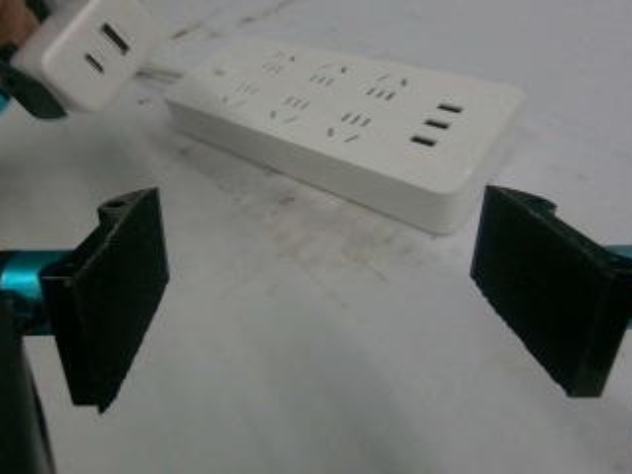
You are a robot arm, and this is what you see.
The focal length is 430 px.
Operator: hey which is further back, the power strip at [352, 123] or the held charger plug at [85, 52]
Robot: power strip
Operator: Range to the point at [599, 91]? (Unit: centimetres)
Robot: 26.0
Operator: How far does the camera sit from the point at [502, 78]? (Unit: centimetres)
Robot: 28.4
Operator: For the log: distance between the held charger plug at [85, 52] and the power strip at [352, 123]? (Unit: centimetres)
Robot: 13.2
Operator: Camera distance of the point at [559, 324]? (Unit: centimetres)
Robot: 8.4
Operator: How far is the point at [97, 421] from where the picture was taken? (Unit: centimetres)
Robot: 18.3
